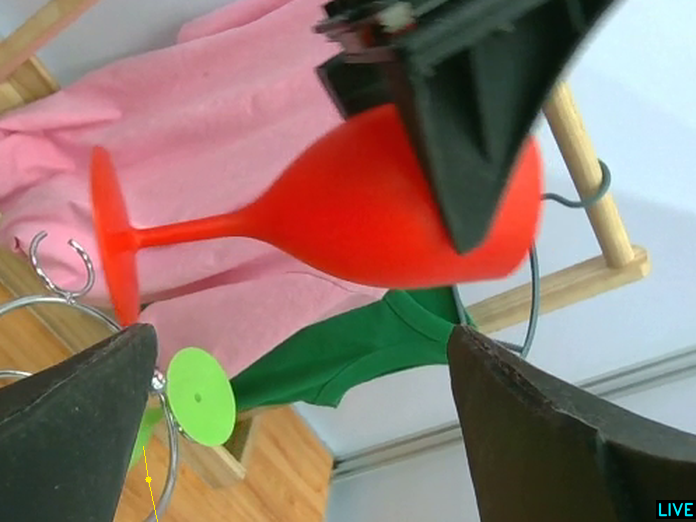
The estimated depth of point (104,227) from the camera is 18 centimeters.
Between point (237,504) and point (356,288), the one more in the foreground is point (356,288).
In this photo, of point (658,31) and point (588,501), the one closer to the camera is point (588,501).
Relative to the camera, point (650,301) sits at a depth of 83 centimeters.
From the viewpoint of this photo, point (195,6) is 68 centimeters away.
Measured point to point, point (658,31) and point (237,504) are 80 centimeters apart.
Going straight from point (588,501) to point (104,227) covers 16 centimeters.
